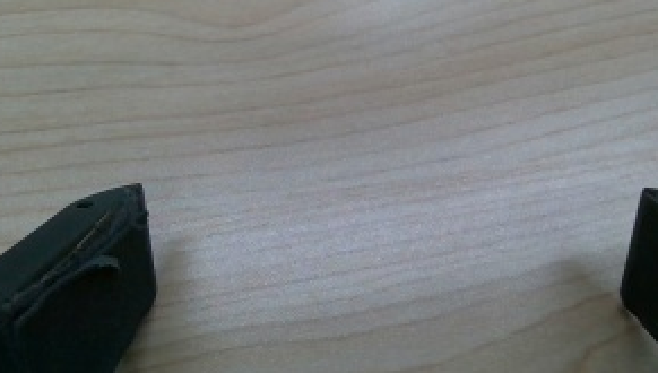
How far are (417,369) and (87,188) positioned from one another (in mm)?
78

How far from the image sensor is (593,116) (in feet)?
0.37

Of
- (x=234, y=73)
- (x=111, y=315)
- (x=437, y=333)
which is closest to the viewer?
(x=111, y=315)

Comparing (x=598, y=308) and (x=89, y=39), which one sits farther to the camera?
(x=89, y=39)

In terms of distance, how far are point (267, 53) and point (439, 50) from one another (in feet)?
0.14

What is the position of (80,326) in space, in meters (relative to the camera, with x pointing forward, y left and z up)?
(0.066, 0.033, -0.019)

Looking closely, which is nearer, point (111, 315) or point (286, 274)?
point (111, 315)

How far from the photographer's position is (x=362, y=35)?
0.12m

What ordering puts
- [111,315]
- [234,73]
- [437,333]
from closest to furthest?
[111,315] → [437,333] → [234,73]

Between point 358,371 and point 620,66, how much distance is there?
0.10 metres

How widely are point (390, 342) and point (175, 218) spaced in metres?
0.05

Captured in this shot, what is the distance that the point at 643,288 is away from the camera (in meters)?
0.08

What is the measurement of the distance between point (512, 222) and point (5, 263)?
8.9 cm

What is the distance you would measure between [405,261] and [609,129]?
0.189 feet

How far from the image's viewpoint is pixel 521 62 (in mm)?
119

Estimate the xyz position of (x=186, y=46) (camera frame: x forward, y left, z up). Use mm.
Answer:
(122, 35, 34)

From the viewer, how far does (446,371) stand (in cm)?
9.1

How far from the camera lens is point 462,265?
0.325 feet

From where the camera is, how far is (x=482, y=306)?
0.314 feet

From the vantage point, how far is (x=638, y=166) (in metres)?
0.11

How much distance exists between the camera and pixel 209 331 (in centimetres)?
9.4

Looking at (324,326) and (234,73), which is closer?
(324,326)

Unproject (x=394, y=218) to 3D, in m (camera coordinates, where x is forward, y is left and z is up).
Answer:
(0.103, -0.014, -0.007)
